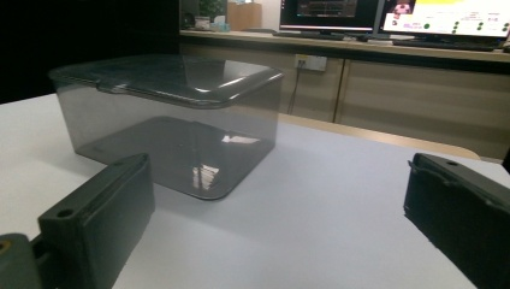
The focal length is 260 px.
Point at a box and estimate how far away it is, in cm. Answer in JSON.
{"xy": [183, 108], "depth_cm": 22.5}
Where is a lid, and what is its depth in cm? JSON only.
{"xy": [197, 82], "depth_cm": 25.2}
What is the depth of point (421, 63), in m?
0.963
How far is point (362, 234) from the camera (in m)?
0.225
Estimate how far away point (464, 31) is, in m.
1.357
